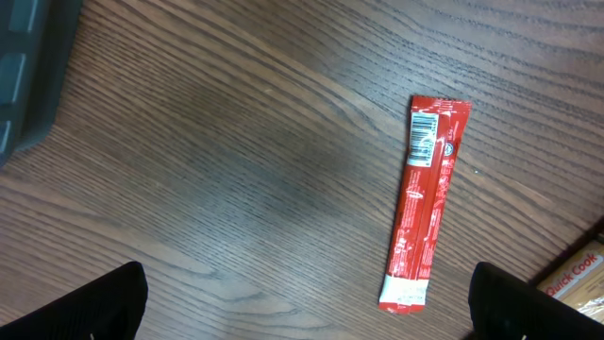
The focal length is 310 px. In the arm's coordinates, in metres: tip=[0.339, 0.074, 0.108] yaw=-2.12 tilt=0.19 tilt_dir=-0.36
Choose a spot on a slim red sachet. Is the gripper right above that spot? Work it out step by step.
Slim red sachet: pixel (439, 114)
Spot straight below the gripper: (308, 174)
Offset right in the image: about 0.080 m
Offset up in the image: about 0.041 m
Image right, in the arm's axes = (cos(yaw), sin(yaw)) = (cos(-2.12), sin(-2.12)) = (-0.522, -0.853)
Image up, in the arm's axes = (-sin(yaw), cos(yaw)) = (0.853, -0.522)
Move = offset right * image right + offset up * image up = 0.080 * (-0.522, -0.853) + 0.041 * (0.853, -0.522) = (-0.007, -0.090) m
New position = tip + move = (0.339, 0.074) + (-0.007, -0.090) = (0.332, -0.016) m
Length of the move = sqrt((-0.007)^2 + (-0.090)^2) = 0.090 m
Lined up (within 0.02 m)? 0.090 >= 0.02, so no
